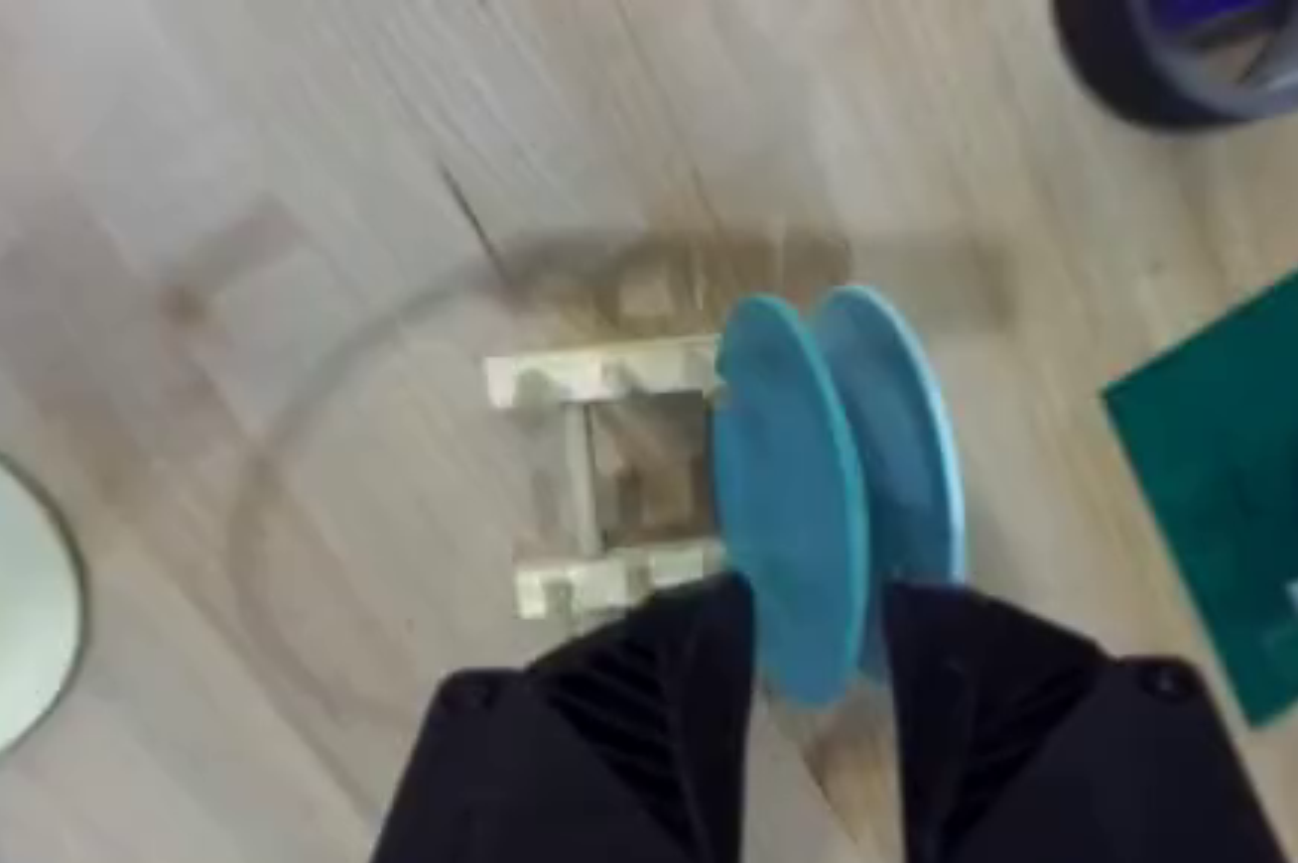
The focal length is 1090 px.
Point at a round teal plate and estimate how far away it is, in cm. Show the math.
Position in the image: (787, 474)
Endpoints: (771, 298), (811, 703)
Apparent size = √((811 − 771)² + (703 − 298)²) = 407 px
Real size ≈ 10.9 cm
Distance = focal length × real size / apparent size = 1090 × 10.9 / 407 = 29.2 cm
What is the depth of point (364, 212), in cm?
31.9
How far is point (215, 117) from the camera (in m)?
0.304
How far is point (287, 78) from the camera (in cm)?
30.6
